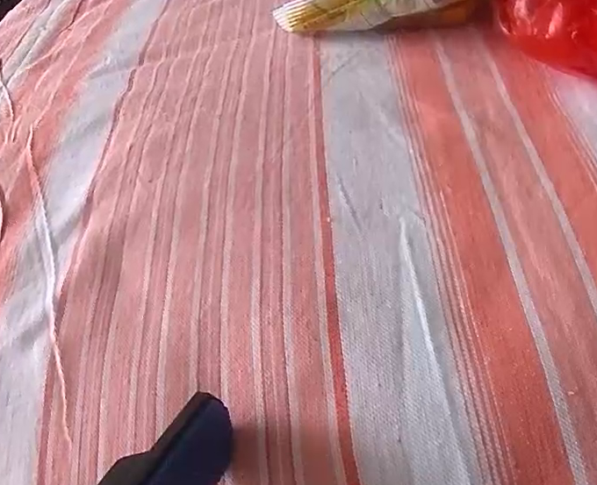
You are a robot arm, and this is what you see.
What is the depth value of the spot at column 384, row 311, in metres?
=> The spot at column 384, row 311 sits about 0.13 metres away.
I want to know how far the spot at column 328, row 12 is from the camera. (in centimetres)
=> 20 centimetres or so.
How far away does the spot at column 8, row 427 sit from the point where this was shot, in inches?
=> Close to 5 inches.
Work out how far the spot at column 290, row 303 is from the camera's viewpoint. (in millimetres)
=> Roughly 134 millimetres from the viewpoint.
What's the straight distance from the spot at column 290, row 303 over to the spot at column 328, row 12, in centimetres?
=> Looks like 12 centimetres.
